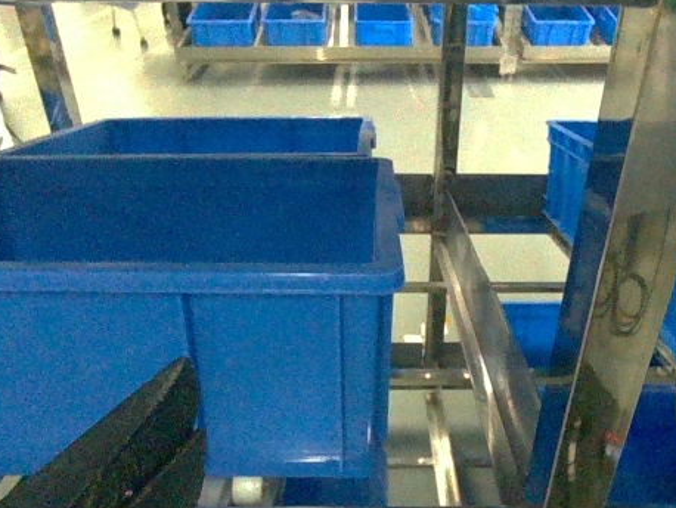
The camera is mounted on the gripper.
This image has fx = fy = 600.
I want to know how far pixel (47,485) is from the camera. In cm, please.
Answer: 7.4
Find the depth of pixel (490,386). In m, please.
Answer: 0.600
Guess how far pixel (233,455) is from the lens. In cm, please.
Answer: 44.7
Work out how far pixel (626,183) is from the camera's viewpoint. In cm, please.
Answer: 24.0
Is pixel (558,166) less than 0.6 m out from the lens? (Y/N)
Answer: N.
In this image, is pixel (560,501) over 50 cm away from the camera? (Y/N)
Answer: N.
